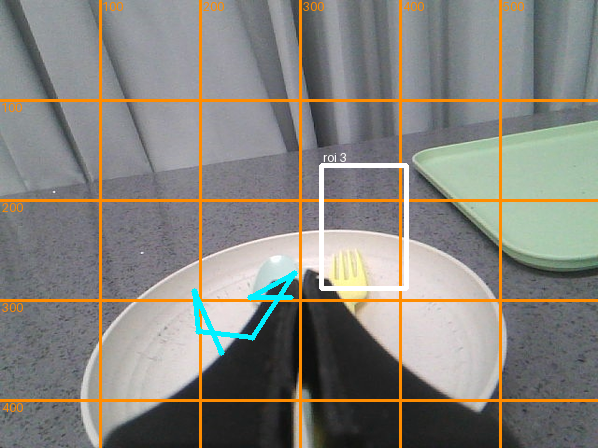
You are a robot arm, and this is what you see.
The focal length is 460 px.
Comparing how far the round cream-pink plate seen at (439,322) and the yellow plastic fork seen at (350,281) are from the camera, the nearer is the round cream-pink plate.
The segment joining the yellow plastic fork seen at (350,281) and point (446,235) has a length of 10.1 cm.
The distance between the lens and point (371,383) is 7.1 cm.
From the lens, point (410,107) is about 63.8 cm away.
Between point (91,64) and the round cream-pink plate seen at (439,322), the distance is 53.5 cm.
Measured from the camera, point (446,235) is 34.9 cm away.
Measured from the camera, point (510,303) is 26.2 cm away.
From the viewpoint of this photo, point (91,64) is 58.5 cm away.
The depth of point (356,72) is 62.4 cm.
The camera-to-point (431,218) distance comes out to 38.1 cm.
